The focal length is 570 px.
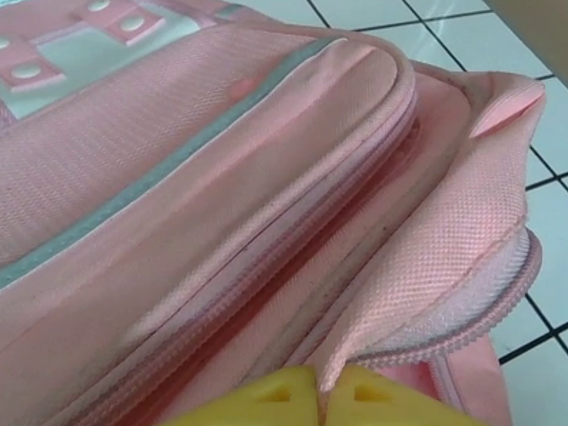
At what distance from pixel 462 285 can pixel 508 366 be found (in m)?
0.27

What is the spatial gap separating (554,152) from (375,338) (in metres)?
0.43

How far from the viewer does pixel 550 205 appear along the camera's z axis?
0.42 m

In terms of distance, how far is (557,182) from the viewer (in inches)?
17.25

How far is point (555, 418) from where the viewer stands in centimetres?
32.5

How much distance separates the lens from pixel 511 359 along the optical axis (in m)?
0.34

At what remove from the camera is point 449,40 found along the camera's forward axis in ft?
1.71

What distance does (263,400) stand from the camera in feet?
0.27

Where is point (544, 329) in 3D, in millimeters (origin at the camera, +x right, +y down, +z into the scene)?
(168, 75, 358)

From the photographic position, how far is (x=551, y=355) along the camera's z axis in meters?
0.35

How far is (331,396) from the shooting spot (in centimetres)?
8.0

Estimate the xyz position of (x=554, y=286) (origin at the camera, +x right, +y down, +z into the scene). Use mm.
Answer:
(185, 50, 379)

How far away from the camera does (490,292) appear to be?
109 mm

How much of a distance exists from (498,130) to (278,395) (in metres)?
0.08

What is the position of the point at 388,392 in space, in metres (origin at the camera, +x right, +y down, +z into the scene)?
(0.015, 0.026, 0.081)
